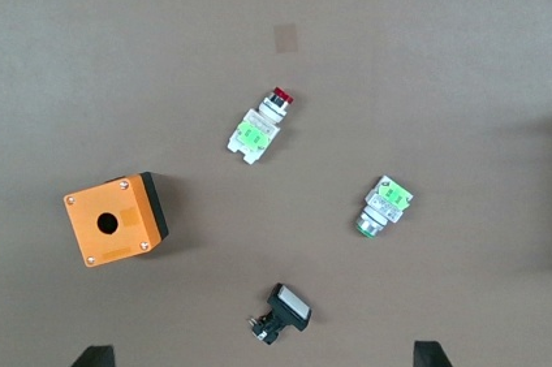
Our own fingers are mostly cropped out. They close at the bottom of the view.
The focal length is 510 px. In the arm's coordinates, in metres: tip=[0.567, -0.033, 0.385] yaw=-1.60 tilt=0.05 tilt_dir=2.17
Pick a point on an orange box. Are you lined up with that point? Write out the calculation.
Orange box: pixel (117, 217)
Where the gripper would land: (305, 179)
Error right in the image ≈ -0.180 m
Error up in the image ≈ -0.024 m
Image right, in the arm's axes = (cos(yaw), sin(yaw)) = (cos(-1.60), sin(-1.60)) = (-0.029, -1.000)
Image up, in the arm's axes = (-sin(yaw), cos(yaw)) = (1.000, -0.029)
Move = error right · image right + error up · image up = -0.180 · (-0.029, -1.000) + (-0.024) · (1.000, -0.029) = (-0.019, 0.181) m
New position = tip + move = (0.567, -0.033) + (-0.019, 0.181) = (0.548, 0.148) m
Length of the move = √((-0.019)² + 0.181²) = 0.182 m
Lined up (within 0.02 m)? 0.182 ≥ 0.02, so no
